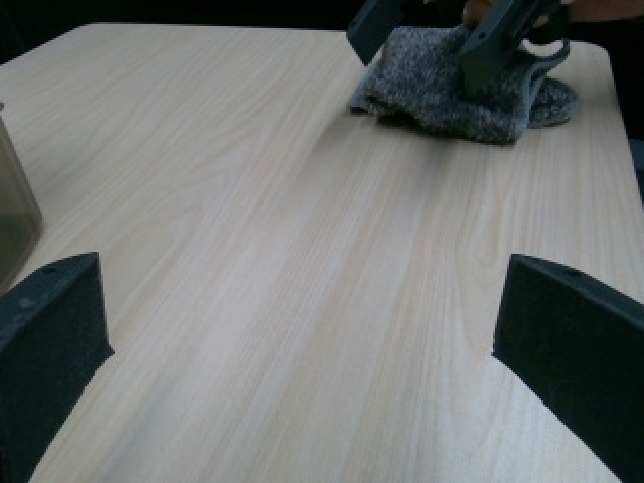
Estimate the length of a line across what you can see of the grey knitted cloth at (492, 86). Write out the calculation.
True size: about 13.9 cm
Endpoints: (370, 68), (577, 100)
Size in the image = sqrt((577 - 370)^2 + (100 - 68)^2) = 209 px
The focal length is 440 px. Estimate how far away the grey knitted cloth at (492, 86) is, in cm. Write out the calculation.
Distance = focal length * true size / size in the image = 440 * 13.9 / 209 = 29.3 cm
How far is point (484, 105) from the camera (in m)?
0.285
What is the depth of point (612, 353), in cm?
7.1
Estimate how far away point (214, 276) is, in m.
0.225
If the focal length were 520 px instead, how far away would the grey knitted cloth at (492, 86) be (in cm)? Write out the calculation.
Distance = focal length * true size / size in the image = 520 * 13.9 / 209 = 34.6 cm
